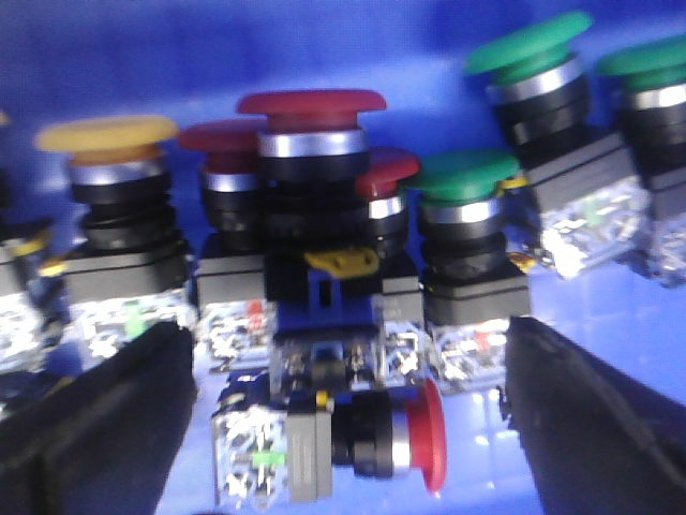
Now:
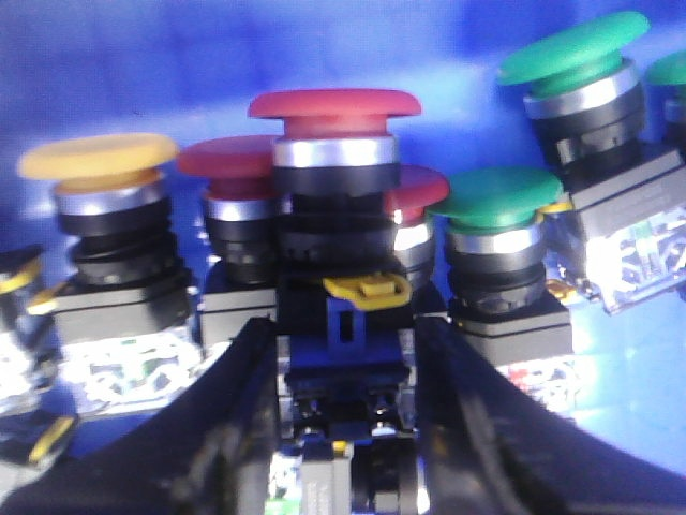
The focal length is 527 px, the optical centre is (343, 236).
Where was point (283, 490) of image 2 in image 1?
[270, 442]
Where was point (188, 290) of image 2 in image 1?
[185, 257]
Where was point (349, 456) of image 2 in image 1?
[331, 410]
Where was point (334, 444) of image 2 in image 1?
[317, 398]
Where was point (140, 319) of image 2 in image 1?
[142, 281]
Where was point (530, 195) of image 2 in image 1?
[490, 171]
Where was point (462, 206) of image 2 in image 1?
[431, 181]
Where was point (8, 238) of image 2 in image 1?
[19, 212]
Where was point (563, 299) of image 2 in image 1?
[522, 267]
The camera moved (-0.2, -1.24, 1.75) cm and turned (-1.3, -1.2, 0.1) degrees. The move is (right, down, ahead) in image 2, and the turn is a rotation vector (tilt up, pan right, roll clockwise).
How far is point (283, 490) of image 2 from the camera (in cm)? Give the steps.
Match in image 1: (270, 442)
Lens distortion: small
With the camera's turn undone = (270, 442) rotated by (1.3, 1.2, -0.1) degrees = (282, 428)
Disparity in y = 428 - 490 = -62 px
Pixels from centre = 428 - 236 = 192 px
Depth = (focal length · move down - pixels from centre · move ahead) / disparity = (527 · (-1.24) - 192 · 1.75) / (-62) = (-653.48 - 336) / (-62) = -989.48 / (-62) = 16.0 cm
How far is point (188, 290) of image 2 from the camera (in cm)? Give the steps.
Match in image 1: (185, 257)
Lens distortion: small
With the camera's turn undone = (185, 257) rotated by (1.3, 1.2, -0.1) degrees = (197, 245)
Disparity in y = 245 - 290 = -45 px
Pixels from centre = 245 - 236 = 9 px
Depth = (focal length · move down - pixels from centre · move ahead) / disparity = (527 · (-1.24) - 9 · 1.75) / (-45) = (-653.48 - 15.75) / (-45) = -669.23 / (-45) = 14.9 cm
